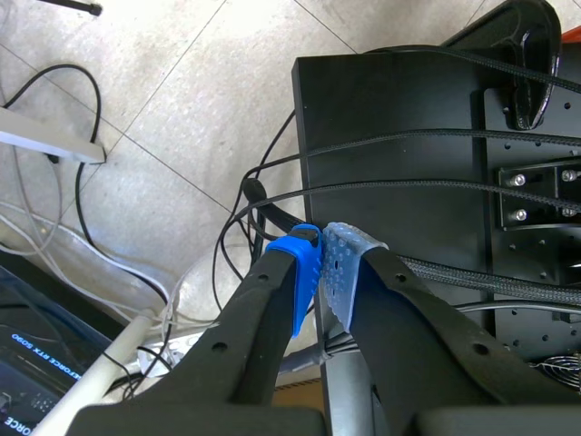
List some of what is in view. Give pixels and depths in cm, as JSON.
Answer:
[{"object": "black box", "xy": [399, 154], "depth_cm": 30.0}]

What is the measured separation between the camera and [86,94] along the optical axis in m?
0.72

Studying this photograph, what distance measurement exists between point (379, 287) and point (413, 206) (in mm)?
235

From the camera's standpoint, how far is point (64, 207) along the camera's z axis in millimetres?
744

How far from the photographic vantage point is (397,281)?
8.8 cm

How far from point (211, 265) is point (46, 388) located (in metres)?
0.38

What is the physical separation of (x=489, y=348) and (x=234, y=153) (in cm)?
74.8

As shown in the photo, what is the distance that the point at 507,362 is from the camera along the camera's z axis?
0.06 metres

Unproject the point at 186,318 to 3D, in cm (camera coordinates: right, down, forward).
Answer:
(-23.6, 20.5, 78.6)

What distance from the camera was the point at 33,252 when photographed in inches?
29.19

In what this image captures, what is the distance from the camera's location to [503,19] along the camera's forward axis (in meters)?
0.28

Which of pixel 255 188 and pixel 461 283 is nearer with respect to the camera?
pixel 461 283

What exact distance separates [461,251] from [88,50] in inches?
31.04

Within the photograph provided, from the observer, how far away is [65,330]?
27.11 inches

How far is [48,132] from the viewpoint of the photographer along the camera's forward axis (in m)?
0.54

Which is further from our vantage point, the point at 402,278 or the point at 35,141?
the point at 35,141

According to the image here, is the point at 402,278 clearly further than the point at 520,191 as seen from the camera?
No

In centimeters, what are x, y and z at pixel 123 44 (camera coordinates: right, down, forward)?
(-34.7, -37.0, 72.3)
